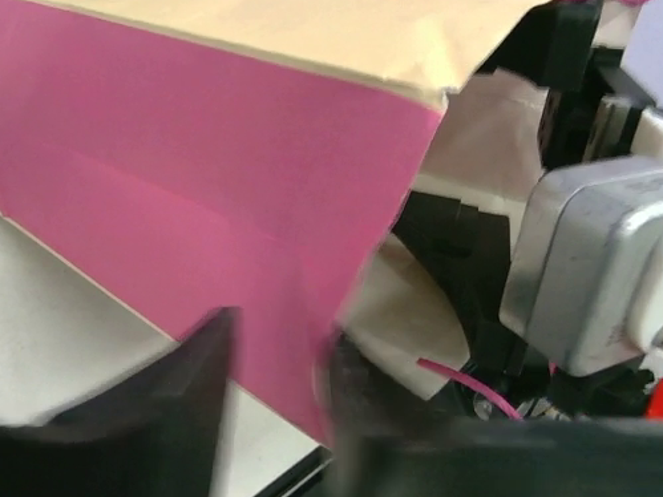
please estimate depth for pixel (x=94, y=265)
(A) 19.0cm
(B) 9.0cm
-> A
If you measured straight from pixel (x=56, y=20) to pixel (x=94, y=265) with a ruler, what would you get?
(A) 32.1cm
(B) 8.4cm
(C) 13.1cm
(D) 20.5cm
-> B
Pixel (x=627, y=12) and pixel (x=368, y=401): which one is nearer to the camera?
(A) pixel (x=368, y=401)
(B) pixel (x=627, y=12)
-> A
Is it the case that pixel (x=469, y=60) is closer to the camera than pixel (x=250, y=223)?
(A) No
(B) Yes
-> B
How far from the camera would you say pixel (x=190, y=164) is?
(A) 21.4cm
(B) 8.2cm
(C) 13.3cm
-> C
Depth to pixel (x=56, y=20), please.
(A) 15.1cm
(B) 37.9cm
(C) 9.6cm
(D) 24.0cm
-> A
